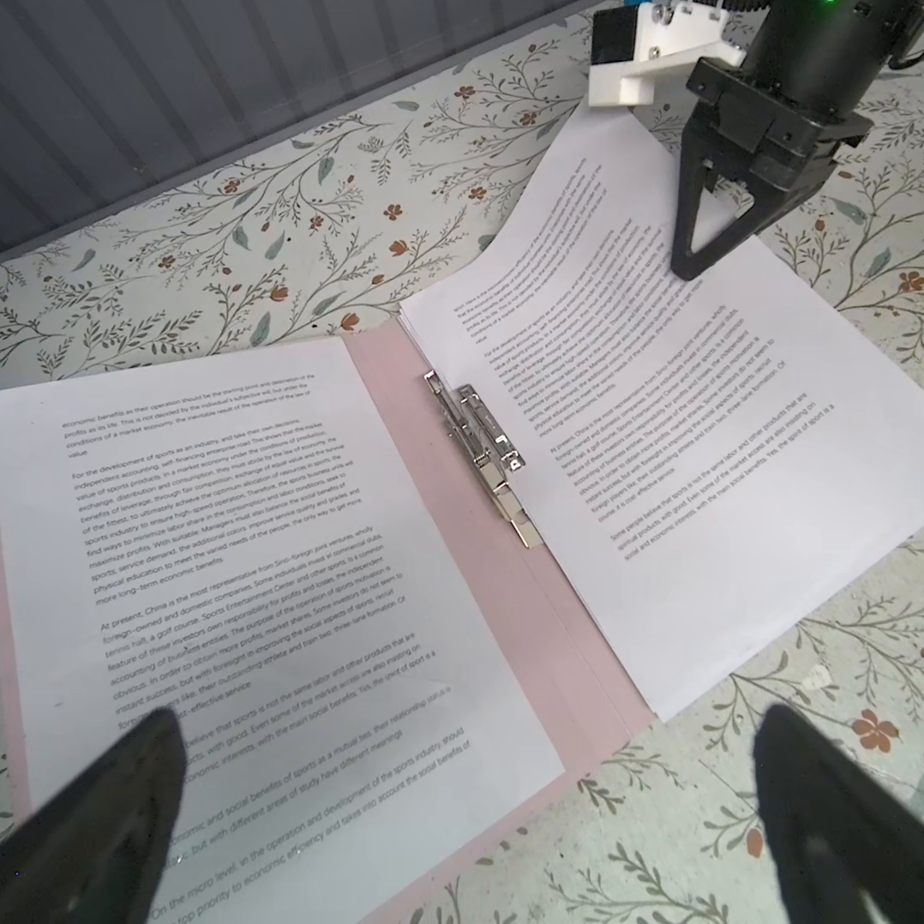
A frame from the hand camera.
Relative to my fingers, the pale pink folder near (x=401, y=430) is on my left.
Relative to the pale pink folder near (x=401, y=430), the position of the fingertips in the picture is lower.
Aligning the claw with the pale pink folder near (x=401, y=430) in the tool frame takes 4.0 cm to the left and 10.1 cm down.
